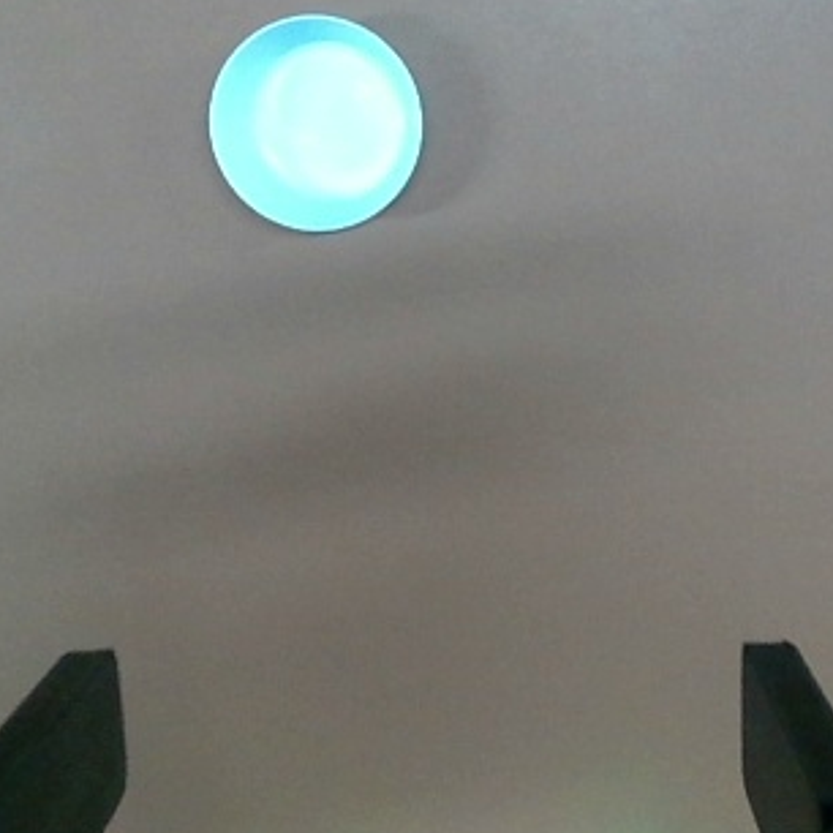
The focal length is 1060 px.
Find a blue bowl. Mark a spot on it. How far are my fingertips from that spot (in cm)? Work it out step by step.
Where the fingertips would meet: at (432, 662), depth ≈ 16.4 cm
Blue bowl: at (317, 126), depth ≈ 60.9 cm
Forward = object depth - fingertip depth = 60.9 - 16.4 = 44.5 cm
Right of the fingertips ≈ -9.6 cm
Down from the fingertips ≈ -14.8 cm
Total distance = √(forward² + right² + down²) = √(44.5² + (-9.6)² + (-14.8)²) = 47.9 cm
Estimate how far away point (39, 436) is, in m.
0.658
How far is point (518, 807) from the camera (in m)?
0.686
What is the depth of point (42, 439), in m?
0.657
